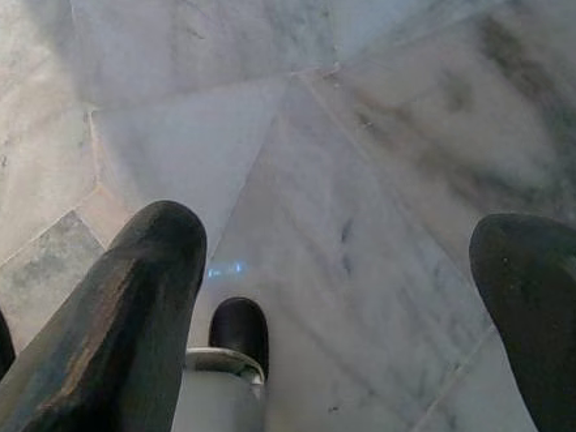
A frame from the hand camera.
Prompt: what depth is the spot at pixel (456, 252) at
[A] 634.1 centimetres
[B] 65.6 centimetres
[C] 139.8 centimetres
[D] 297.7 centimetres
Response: [B] 65.6 centimetres

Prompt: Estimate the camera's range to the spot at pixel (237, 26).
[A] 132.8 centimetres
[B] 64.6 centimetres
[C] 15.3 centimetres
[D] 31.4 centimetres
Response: [B] 64.6 centimetres

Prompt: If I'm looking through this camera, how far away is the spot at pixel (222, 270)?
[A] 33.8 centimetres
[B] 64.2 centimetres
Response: [B] 64.2 centimetres

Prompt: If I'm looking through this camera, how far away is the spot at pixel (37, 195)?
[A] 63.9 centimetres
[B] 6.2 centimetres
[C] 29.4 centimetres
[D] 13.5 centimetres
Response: [A] 63.9 centimetres

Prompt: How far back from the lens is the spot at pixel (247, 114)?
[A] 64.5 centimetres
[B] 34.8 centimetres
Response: [A] 64.5 centimetres

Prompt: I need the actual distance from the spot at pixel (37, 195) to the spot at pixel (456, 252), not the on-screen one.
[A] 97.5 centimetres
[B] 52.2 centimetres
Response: [B] 52.2 centimetres

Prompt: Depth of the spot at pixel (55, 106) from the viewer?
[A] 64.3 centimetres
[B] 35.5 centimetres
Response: [A] 64.3 centimetres

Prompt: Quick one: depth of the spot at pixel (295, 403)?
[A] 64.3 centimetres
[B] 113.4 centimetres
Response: [A] 64.3 centimetres

